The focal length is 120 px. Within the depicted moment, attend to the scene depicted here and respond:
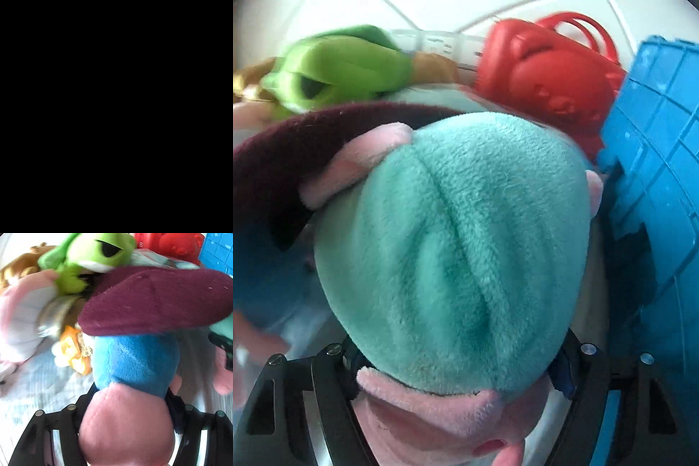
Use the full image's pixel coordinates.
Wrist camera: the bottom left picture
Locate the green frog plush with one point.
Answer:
(95,250)

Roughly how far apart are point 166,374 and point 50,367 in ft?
0.65

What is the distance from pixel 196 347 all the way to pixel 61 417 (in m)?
0.25

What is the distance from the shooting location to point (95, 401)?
7.7 cm

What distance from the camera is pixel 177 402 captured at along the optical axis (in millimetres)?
75

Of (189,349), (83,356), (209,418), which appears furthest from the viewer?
(189,349)

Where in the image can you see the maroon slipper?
(158,302)

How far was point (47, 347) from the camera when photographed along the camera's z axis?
0.695 ft

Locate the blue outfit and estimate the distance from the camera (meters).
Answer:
[135, 363], 0.082 meters

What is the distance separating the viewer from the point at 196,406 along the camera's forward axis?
0.15 m

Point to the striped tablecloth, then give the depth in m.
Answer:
(34, 387), 0.177 m

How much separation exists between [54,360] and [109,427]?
0.599ft

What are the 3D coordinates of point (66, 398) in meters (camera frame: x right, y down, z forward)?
(-0.085, 0.079, 0.169)

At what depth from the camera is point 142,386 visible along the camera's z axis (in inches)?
3.13

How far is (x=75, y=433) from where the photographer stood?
0.06 metres

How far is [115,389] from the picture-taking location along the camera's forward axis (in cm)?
7.8

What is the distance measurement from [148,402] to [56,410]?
16.5 cm

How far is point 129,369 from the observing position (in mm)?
83

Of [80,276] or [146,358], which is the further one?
[80,276]

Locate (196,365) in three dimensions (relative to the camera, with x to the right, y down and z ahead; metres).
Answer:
(0.150, 0.029, 0.181)

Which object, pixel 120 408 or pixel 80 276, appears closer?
pixel 120 408
